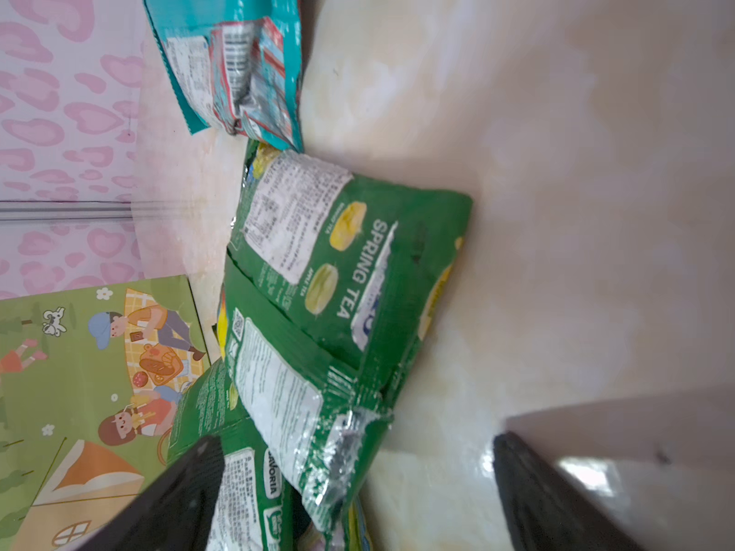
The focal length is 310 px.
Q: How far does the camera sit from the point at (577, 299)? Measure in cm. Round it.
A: 8cm
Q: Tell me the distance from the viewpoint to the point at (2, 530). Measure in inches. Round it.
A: 9in
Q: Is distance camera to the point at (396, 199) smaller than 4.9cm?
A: No
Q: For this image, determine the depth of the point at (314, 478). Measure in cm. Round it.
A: 11cm
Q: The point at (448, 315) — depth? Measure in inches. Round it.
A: 4in
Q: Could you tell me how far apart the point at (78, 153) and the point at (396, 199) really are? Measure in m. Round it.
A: 0.74m
